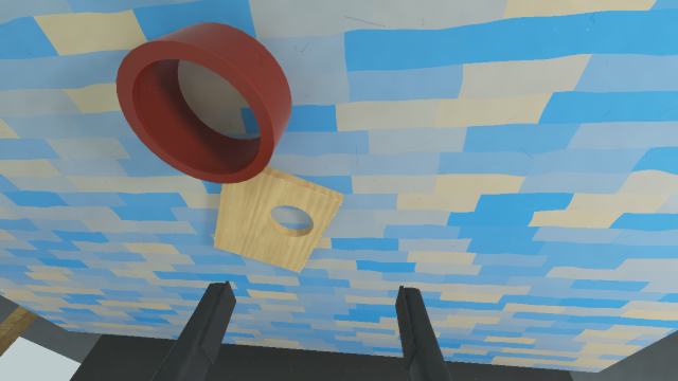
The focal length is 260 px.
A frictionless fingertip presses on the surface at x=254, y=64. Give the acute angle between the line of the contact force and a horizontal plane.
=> Approximately 0 deg
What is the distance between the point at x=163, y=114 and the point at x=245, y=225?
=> Approximately 137 mm
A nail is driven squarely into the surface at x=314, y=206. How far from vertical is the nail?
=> Approximately 0 deg
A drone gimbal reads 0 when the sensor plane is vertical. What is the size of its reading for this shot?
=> Approximately 48 deg
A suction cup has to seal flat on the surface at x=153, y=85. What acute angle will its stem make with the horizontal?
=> Approximately 0 deg
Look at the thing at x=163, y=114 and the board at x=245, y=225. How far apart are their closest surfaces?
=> Approximately 7 mm
